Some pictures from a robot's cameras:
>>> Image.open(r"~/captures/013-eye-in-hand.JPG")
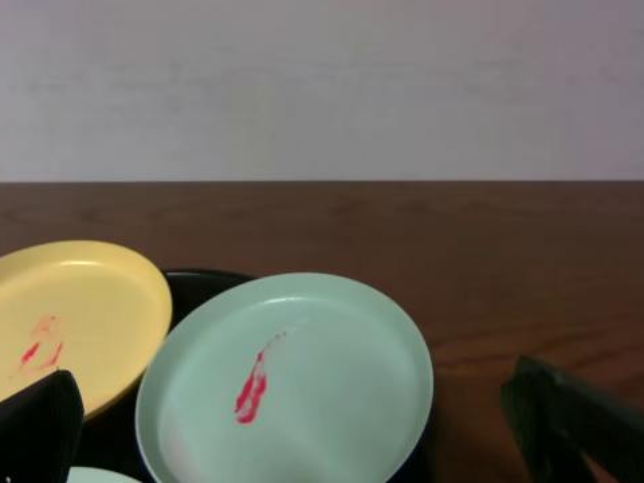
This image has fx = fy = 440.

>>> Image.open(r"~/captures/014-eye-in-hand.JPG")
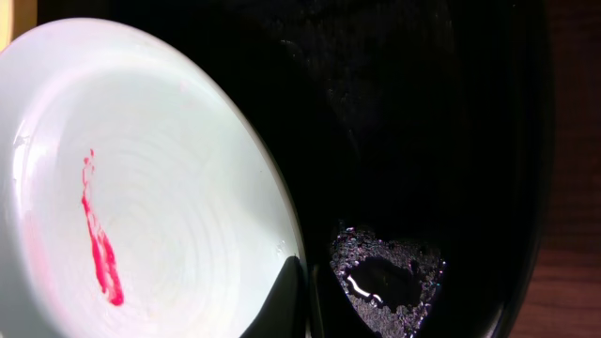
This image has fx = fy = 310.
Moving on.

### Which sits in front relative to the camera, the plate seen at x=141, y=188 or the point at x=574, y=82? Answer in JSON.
{"result": "point at x=574, y=82"}

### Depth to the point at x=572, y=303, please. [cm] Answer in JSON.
{"result_cm": 10.4}

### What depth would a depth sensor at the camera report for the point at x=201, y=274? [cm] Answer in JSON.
{"result_cm": 12.5}

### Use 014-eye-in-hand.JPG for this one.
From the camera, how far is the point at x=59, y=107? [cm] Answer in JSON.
{"result_cm": 13.5}

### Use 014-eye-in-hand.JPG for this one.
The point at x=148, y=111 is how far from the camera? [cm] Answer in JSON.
{"result_cm": 12.1}

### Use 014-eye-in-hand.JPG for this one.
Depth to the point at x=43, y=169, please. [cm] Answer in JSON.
{"result_cm": 14.3}

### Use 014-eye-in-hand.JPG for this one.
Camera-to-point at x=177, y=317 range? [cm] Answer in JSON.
{"result_cm": 13.2}

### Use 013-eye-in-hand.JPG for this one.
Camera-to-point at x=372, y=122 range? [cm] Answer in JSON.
{"result_cm": 56.9}

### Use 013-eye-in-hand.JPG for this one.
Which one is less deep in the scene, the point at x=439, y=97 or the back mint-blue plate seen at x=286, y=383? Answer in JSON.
{"result": "back mint-blue plate seen at x=286, y=383"}

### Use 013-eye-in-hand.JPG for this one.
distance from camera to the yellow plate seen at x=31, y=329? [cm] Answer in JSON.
{"result_cm": 30.9}

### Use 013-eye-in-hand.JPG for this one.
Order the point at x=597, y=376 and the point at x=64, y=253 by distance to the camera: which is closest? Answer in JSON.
{"result": "point at x=597, y=376"}

